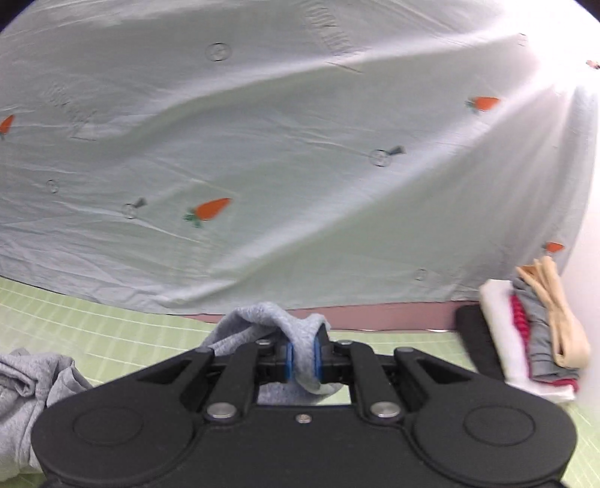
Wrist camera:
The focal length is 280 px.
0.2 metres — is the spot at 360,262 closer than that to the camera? no
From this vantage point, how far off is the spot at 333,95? 0.334 metres
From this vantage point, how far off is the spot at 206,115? 0.326 metres
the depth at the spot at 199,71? 0.291 metres
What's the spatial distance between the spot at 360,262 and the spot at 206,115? 0.360 metres
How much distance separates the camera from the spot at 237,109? 0.329 metres
